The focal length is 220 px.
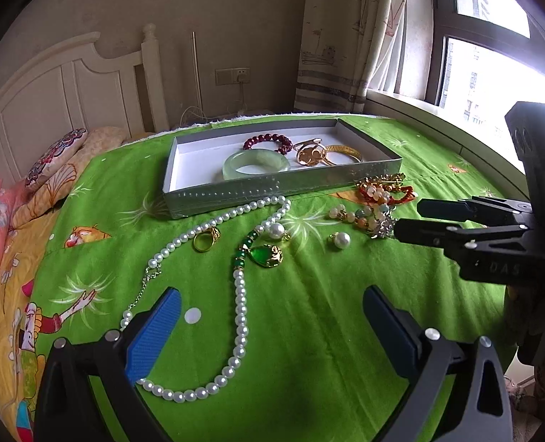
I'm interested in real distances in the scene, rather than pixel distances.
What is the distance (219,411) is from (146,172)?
0.303 m

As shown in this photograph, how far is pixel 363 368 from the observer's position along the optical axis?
0.105m

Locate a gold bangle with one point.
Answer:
[343,155]

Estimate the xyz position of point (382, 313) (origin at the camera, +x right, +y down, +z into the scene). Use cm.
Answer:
(4.9, 4.1, 8.4)

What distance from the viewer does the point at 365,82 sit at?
56.4cm

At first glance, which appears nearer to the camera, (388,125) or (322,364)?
(322,364)

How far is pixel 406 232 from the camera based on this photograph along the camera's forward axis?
0.441ft

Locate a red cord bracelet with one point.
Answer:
(384, 192)

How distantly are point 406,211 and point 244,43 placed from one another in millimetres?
1072

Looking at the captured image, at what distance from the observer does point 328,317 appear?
134mm

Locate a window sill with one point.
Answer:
[450,119]

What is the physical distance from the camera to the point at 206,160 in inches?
11.57

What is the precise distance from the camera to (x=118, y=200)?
0.760 ft

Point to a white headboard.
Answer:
[58,99]

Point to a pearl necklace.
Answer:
(239, 314)

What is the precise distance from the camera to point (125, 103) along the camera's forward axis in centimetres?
75.9

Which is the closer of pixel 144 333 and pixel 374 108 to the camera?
pixel 144 333

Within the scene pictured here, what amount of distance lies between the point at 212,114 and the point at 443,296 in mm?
1138

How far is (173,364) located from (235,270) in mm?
81

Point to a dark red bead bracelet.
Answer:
(268,142)

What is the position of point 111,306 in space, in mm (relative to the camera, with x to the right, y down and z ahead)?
(-127, 66, 130)

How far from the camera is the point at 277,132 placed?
0.349 meters

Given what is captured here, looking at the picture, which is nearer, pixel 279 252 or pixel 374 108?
pixel 279 252
